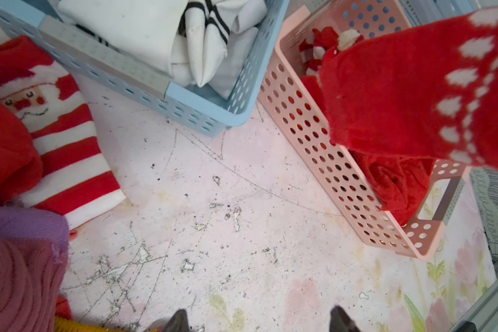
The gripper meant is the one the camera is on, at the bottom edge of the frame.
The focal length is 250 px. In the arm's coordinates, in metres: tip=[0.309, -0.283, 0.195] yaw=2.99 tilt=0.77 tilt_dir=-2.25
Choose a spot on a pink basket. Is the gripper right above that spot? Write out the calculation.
Pink basket: at (358, 3)
Going straight down, the gripper lands at: (181, 264)
Offset right in the image ≈ 0.211 m
Offset up in the image ≈ 0.320 m
Image right, in the arm's axes = (cos(yaw), sin(yaw)) = (cos(2.99), sin(2.99)) = (-0.989, 0.151)
Image up, in the arm's axes = (-sin(yaw), cos(yaw)) = (-0.151, -0.989)
Move = offset right * image right + offset up * image up = 0.211 * (-0.989, 0.151) + 0.320 * (-0.151, -0.989) = (-0.257, -0.285) m
New position = tip + move = (0.309, -0.283) + (-0.257, -0.285) = (0.052, -0.568) m
Length of the move = sqrt((-0.257)^2 + (-0.285)^2) = 0.384 m
Lined up (within 0.02 m)? 0.384 >= 0.02, so no
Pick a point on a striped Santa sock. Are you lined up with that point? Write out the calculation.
Striped Santa sock: at (22, 75)
Going straight down, the gripper lands at: (181, 264)
Offset right in the image ≈ -0.138 m
Offset up in the image ≈ 0.151 m
Image right, in the arm's axes = (cos(yaw), sin(yaw)) = (cos(2.99), sin(2.99)) = (-0.989, 0.151)
Image up, in the arm's axes = (-sin(yaw), cos(yaw)) = (-0.151, -0.989)
Move = offset right * image right + offset up * image up = -0.138 * (-0.989, 0.151) + 0.151 * (-0.151, -0.989) = (0.114, -0.170) m
New position = tip + move = (0.309, -0.283) + (0.114, -0.170) = (0.423, -0.453) m
Length of the move = sqrt(0.114^2 + (-0.170)^2) = 0.205 m
Lined up (within 0.02 m)? 0.205 >= 0.02, so no
